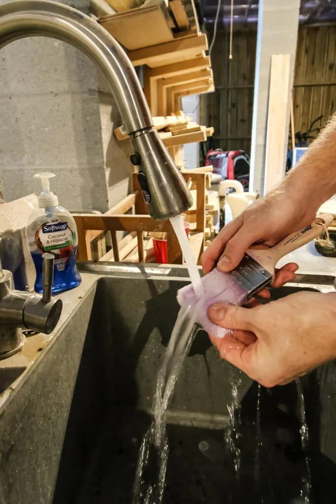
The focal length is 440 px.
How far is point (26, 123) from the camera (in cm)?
106.3
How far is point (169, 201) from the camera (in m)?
0.51
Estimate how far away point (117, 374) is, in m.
0.79
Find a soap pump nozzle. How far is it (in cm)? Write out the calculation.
Position in the image: (46, 191)
Edges: (43, 171), (48, 206)
Size in the image = √((48 - 43)² + (206 - 171)²) = 35 px
True size ≈ 5.2 cm
Distance from the camera = focal length × true size / size in the image = 440 × 5.2 / 35 = 65.4 cm
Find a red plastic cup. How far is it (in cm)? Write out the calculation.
Position in the image: (164, 247)
Edges: (155, 258), (188, 222)
Size in the image = √((188 - 155)² + (258 - 222)²) = 49 px
True size ≈ 11.4 cm
Distance from the camera = focal length × true size / size in the image = 440 × 11.4 / 49 = 102.4 cm
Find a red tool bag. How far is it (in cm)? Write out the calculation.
Position in the image: (230, 165)
Edges: (207, 153), (249, 174)
Size in the image = √((249 - 207)² + (174 - 153)²) = 47 px
True size ≈ 42.7 cm
Distance from the camera = focal length × true size / size in the image = 440 × 42.7 / 47 = 399.7 cm
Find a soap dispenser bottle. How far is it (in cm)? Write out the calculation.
Position in the image: (53, 239)
Edges: (42, 173), (61, 292)
Size in the image = √((61 - 42)² + (292 - 173)²) = 121 px
True size ≈ 18.4 cm
Distance from the camera = focal length × true size / size in the image = 440 × 18.4 / 121 = 66.9 cm
